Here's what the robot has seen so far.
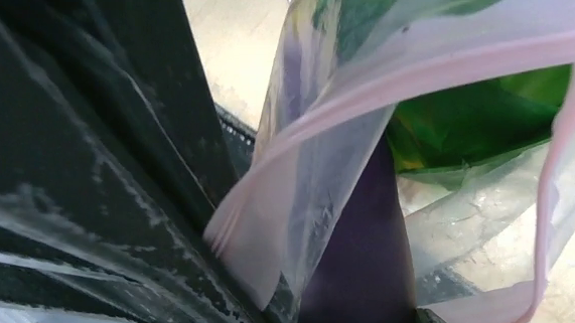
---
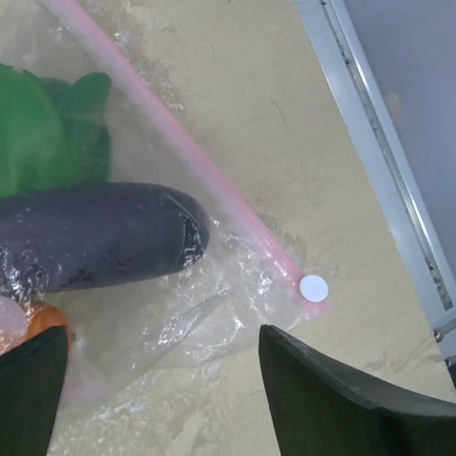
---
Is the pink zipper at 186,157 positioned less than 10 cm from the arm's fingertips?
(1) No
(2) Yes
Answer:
1
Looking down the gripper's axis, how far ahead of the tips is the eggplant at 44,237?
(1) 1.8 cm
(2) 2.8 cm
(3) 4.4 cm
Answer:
3
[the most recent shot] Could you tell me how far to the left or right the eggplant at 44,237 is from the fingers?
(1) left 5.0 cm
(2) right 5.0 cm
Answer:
1
